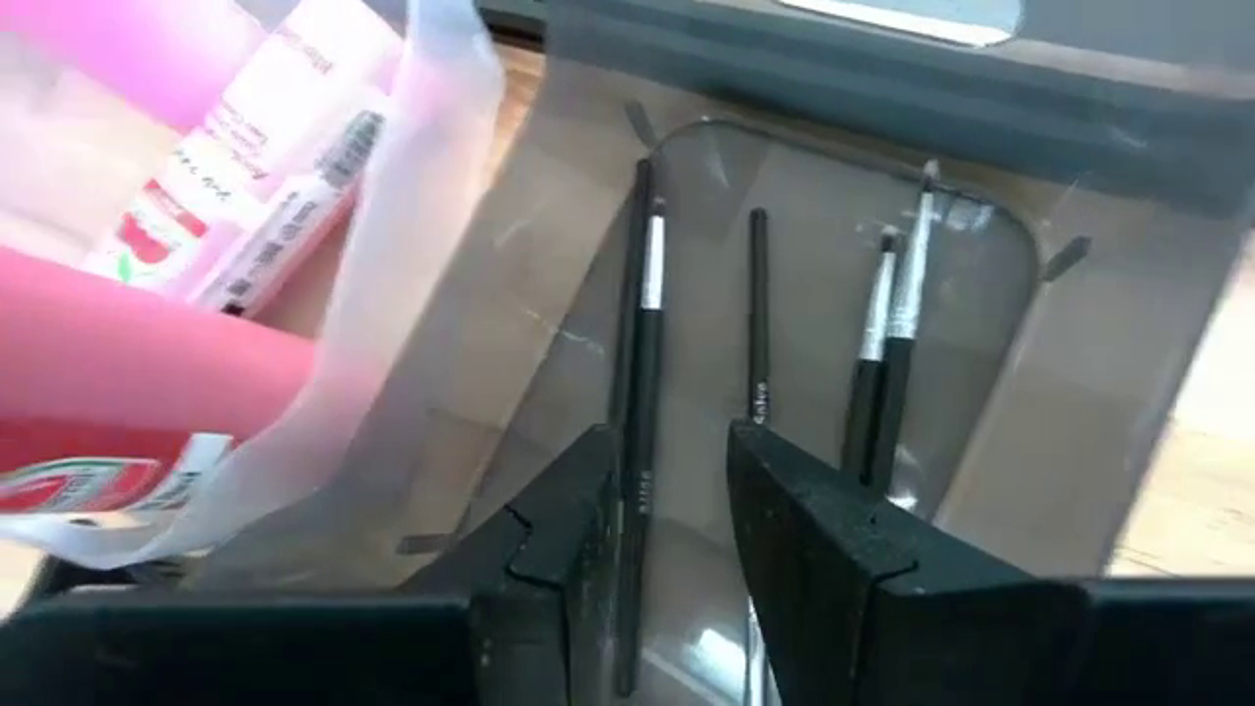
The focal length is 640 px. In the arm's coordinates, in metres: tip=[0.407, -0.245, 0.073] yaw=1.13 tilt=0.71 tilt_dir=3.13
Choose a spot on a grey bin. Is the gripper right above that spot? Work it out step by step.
Grey bin: pixel (1099, 393)
Going straight down, the gripper lands at: (751, 488)
Offset right in the image ~ 0.088 m
Offset up in the image ~ 0.023 m
Image right, in the arm's axes = (cos(yaw), sin(yaw)) = (cos(1.13), sin(1.13)) = (0.427, 0.904)
Image up, in the arm's axes = (-sin(yaw), cos(yaw)) = (-0.904, 0.427)
Move = offset right * image right + offset up * image up = 0.088 * (0.427, 0.904) + 0.023 * (-0.904, 0.427) = (0.017, 0.089) m
New position = tip + move = (0.407, -0.245) + (0.017, 0.089) = (0.424, -0.156) m
Length of the move = sqrt(0.017**2 + 0.089**2) = 0.091 m
Lined up (within 0.02 m)? 0.091 >= 0.02, so no
